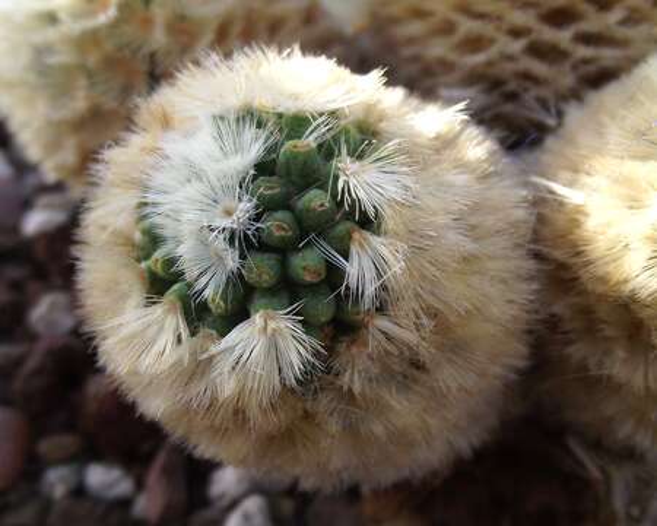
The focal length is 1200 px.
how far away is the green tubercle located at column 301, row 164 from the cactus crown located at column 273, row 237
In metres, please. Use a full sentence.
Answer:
The direct distance between the cactus crown located at column 273, row 237 and the green tubercle located at column 301, row 164 works out to 0.006 metres.
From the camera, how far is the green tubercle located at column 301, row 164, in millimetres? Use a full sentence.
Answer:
The z-distance from the camera to the green tubercle located at column 301, row 164 is 92 millimetres.
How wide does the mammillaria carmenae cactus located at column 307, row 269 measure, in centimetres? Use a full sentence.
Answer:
The mammillaria carmenae cactus located at column 307, row 269 is roughly 3.7 centimetres across.
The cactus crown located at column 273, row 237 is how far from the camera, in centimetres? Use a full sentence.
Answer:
The range from the camera to the cactus crown located at column 273, row 237 is 9.0 centimetres.
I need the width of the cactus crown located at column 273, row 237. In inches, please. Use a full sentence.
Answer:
The true width of the cactus crown located at column 273, row 237 is 0.8 inches.
